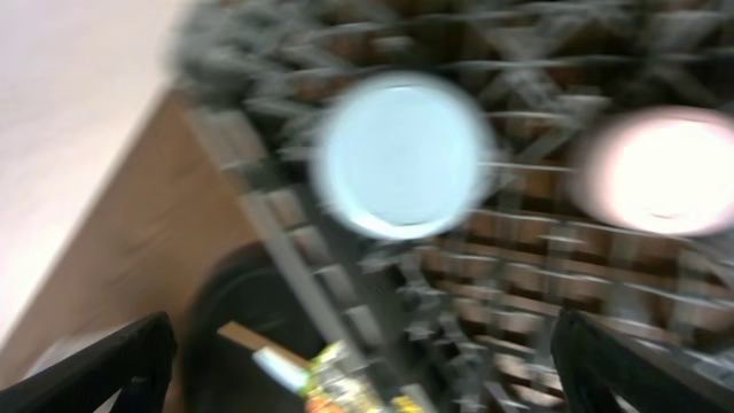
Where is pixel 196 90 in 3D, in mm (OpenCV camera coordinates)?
(-151, -103, 334)

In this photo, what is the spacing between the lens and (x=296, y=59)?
1.190 ft

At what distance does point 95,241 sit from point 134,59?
13.55 inches

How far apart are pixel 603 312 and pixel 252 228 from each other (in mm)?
354

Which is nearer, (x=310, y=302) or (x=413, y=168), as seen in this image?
(x=413, y=168)

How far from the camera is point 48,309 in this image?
71.8 centimetres

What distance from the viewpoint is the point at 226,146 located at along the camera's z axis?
0.31 m

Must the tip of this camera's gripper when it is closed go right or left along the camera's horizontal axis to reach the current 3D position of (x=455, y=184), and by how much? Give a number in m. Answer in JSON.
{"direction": "right", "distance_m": 0.053}

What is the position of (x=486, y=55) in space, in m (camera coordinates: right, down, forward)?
(0.094, -0.113, 0.282)

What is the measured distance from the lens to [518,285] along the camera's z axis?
11.68 inches

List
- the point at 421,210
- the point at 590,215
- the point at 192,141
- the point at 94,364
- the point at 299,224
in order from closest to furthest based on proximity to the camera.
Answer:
the point at 94,364 → the point at 421,210 → the point at 590,215 → the point at 299,224 → the point at 192,141

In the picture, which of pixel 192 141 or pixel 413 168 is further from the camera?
pixel 192 141

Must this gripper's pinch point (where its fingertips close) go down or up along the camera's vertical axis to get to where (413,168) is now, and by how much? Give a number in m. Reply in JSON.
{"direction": "up", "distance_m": 0.056}

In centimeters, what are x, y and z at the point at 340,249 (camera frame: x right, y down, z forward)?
(-2.1, 4.0, 32.8)

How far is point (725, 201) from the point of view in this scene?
0.511ft

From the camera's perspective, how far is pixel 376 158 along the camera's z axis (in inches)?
8.48

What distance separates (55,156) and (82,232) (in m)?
0.20

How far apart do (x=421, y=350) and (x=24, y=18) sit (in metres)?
0.47

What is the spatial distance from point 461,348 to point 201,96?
318 mm

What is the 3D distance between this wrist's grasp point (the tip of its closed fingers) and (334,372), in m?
0.29

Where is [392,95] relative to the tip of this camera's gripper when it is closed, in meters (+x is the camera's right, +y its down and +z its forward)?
(0.017, -0.096, 0.115)

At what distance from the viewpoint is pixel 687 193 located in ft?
0.53

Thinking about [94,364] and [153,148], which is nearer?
[94,364]

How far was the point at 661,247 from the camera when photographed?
0.818ft

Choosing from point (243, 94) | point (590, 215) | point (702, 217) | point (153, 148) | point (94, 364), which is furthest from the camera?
point (153, 148)

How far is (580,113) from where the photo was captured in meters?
0.26

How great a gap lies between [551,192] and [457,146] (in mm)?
114
